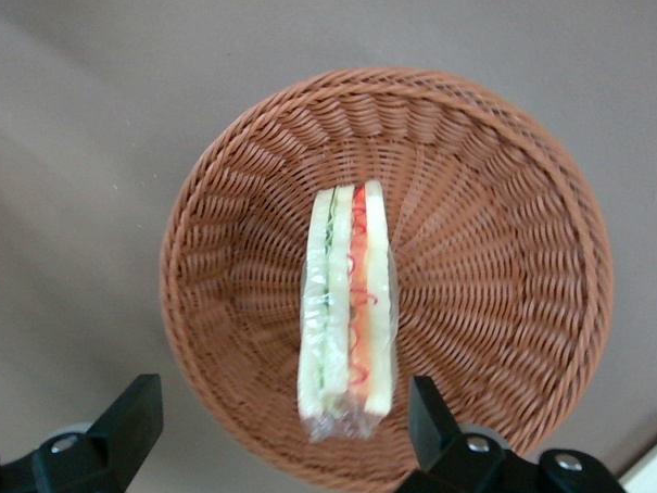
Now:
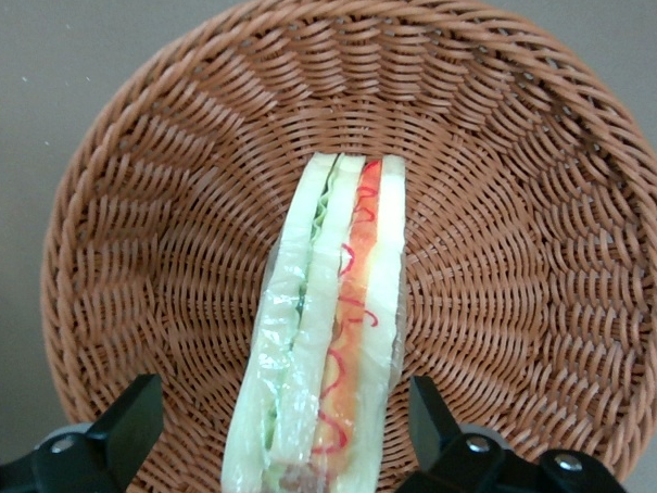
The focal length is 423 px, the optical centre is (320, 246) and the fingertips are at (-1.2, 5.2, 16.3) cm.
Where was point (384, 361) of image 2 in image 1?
[385, 324]
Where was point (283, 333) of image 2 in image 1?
[318, 321]
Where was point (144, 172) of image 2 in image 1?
[209, 233]
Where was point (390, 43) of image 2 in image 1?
[349, 107]
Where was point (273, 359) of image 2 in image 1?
[314, 337]
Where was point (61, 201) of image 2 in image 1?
[164, 266]
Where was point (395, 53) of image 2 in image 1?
[354, 111]
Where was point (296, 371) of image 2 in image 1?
[329, 341]
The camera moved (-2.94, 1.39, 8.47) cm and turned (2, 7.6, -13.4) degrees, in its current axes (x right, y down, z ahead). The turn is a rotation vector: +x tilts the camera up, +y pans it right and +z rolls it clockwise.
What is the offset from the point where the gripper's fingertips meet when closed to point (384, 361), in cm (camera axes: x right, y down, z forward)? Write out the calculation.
Match in image 1: (385, 324)
Lens distortion: small
With the camera's turn undone = (385, 324) rotated by (-2, -7.6, 13.4) degrees = (308, 345)
Shift in x = 308 - 384 = -76 px
Pixels from centre = 308 - 320 = -12 px
Depth = (focal length * move right - pixels from centre * move ahead) / shift = (423 * (-2.94) - (-12) * 8.47) / (-76) = (-1243.62 - (-101.64)) / (-76) = -1141.98 / (-76) = 15.0 cm
Right of the camera = (x - centre x) * depth / focal length = (384 - 320) * 15.0 / 423 = 2.3 cm
Down from the camera = (y - centre y) * depth / focal length = (361 - 246) * 15.0 / 423 = 4.1 cm
From the fingertips = (right, down, depth) - fingertips = (2.3, 4.1, 15.0) - (-1.2, 5.2, 16.3) = (3.5, -1.1, -1.3) cm
Between the fingers? maybe
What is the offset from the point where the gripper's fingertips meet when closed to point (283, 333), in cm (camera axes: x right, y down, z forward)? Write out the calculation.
Match in image 1: (318, 321)
Lens distortion: small
With the camera's turn undone = (318, 321) rotated by (-2, -7.6, 13.4) degrees = (242, 328)
Shift in x = 242 - 283 = -41 px
Pixels from centre = 242 - 320 = -78 px
Depth = (focal length * move right - pixels from centre * move ahead) / shift = (423 * (-2.94) - (-78) * 8.47) / (-41) = (-1243.62 - (-660.66)) / (-41) = -582.96 / (-41) = 14.2 cm
Right of the camera = (x - centre x) * depth / focal length = (283 - 320) * 14.2 / 423 = -1.2 cm
Down from the camera = (y - centre y) * depth / focal length = (333 - 246) * 14.2 / 423 = 2.9 cm
From the fingertips = (right, down, depth) - fingertips = (-1.2, 2.9, 14.2) - (-1.2, 5.2, 16.3) = (0.0, -2.3, -2.1) cm
Between the fingers? no
